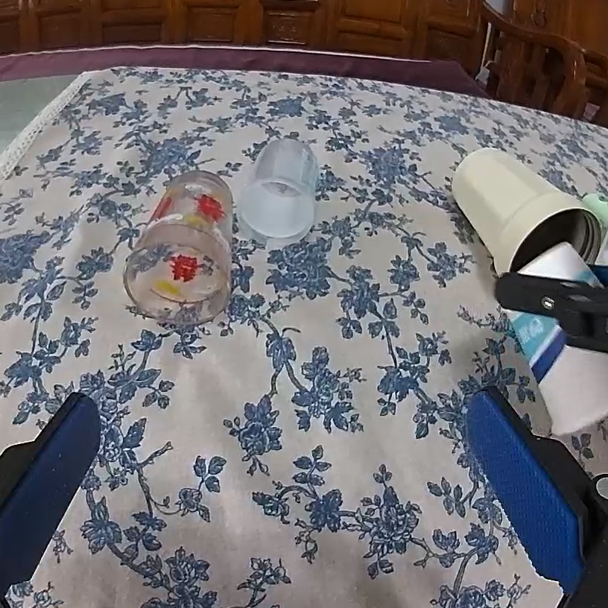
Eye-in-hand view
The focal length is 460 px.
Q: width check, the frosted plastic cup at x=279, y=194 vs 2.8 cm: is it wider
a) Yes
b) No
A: a) Yes
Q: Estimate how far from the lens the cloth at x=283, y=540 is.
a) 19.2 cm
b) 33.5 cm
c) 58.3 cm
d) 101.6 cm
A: a) 19.2 cm
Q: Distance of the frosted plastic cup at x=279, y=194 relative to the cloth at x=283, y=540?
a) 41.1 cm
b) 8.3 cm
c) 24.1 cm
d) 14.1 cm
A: c) 24.1 cm
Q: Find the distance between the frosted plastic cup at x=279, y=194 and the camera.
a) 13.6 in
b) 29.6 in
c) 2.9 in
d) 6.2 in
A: a) 13.6 in
